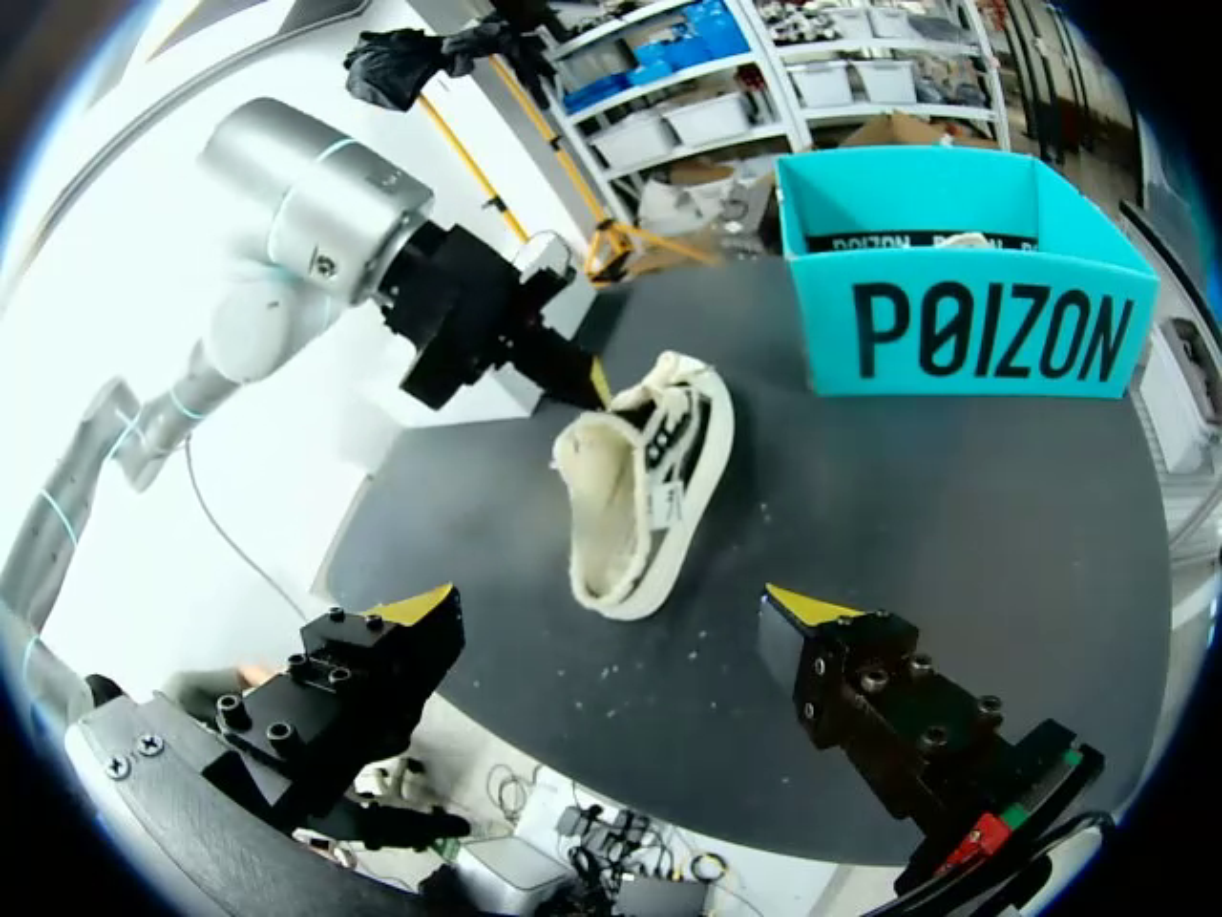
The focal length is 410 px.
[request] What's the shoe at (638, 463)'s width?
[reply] 13.9 centimetres
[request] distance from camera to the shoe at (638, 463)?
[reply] 29.1 centimetres
